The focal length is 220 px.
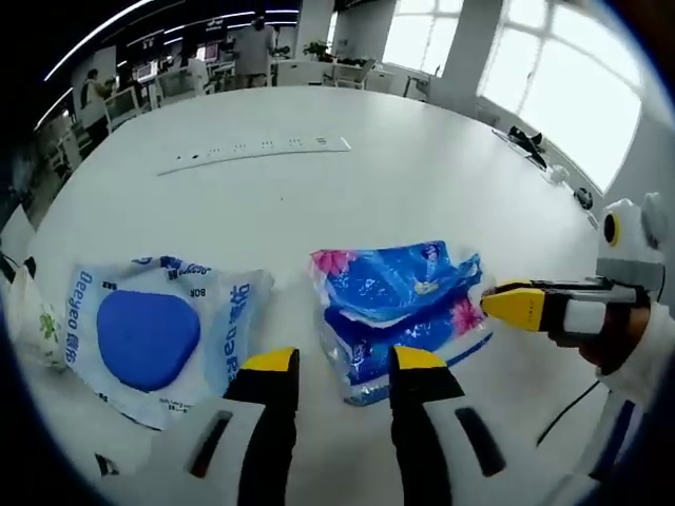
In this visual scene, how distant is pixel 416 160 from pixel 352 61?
10.656 ft

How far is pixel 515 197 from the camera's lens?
1.137 feet

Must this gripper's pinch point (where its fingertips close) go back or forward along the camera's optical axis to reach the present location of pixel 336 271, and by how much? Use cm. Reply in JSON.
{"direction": "forward", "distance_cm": 2.9}

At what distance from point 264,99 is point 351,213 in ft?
1.680

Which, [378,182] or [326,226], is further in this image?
[378,182]

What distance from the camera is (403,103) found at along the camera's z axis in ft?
2.197

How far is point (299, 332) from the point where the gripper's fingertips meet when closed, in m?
0.031

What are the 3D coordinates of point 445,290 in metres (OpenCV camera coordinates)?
(0.070, 0.028, 0.142)

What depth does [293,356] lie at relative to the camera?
0.099m

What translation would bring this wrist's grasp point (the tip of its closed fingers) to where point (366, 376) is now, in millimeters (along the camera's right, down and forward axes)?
(16, 26, -5)

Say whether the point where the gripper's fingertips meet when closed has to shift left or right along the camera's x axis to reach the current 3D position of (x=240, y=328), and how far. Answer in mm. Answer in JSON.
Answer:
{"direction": "left", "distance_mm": 58}

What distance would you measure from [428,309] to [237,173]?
0.822 feet

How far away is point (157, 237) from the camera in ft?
0.529

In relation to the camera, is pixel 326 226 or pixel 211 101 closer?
pixel 326 226

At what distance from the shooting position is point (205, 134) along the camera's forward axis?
12.16 inches

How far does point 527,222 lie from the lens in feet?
0.964

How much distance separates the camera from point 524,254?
0.766 feet

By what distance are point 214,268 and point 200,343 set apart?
0.211 feet

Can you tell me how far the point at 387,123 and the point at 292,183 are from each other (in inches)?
13.14

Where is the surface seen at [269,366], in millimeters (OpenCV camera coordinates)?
(-34, 52, 87)

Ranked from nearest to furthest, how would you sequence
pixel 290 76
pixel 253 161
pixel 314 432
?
pixel 314 432, pixel 253 161, pixel 290 76

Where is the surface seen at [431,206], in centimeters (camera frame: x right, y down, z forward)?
(10.7, -5.4, 25.3)

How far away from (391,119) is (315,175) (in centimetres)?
35.5

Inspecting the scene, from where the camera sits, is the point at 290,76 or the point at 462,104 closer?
the point at 462,104

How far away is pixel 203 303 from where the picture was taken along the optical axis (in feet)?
0.413

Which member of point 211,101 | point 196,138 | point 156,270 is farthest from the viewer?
point 211,101

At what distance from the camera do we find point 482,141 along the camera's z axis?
0.585m
